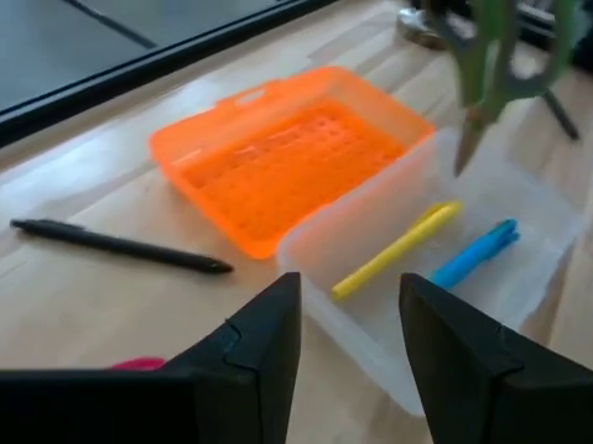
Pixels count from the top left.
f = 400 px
How would the gripper need to translate, in its own coordinates, for its tips to touch the green-handled scissors at pixel (x=485, y=50)?
right: 6.9 centimetres; up: 6.9 centimetres; forward: 11.2 centimetres
The blue pen at pixel (x=488, y=245) - right of the hand or not?
yes
quick check: the black pen at pixel (x=53, y=229) left or right of the tool tip
left
Report the distance the yellow pencil at pixel (x=442, y=210) lies ahead of the fingertips along the gripper's heading.
~20.6 centimetres
So is the yellow pencil at pixel (x=442, y=210) left of the fingers, or right of them?
right
